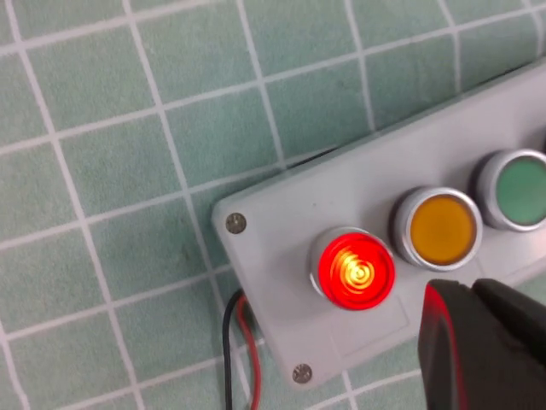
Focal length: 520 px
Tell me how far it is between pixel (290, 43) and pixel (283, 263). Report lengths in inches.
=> around 4.4 in
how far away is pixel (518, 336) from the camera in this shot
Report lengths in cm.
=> around 9.1 cm
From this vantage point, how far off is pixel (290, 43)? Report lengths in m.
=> around 0.233 m
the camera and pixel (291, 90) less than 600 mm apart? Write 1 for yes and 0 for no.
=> 1
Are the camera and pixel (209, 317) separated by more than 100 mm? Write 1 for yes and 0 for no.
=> 1
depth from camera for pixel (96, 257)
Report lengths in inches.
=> around 8.9 in
